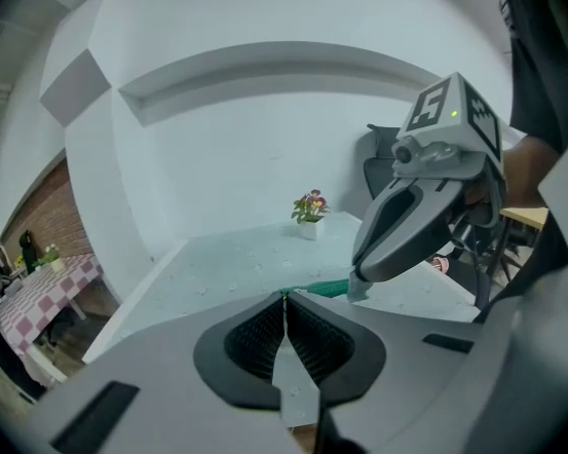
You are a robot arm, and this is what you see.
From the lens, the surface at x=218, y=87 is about 0.486 metres away.
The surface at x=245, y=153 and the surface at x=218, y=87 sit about 0.327 metres from each other.
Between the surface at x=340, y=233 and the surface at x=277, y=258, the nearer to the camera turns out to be the surface at x=277, y=258.
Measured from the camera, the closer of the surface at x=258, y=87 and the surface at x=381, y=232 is the surface at x=381, y=232.
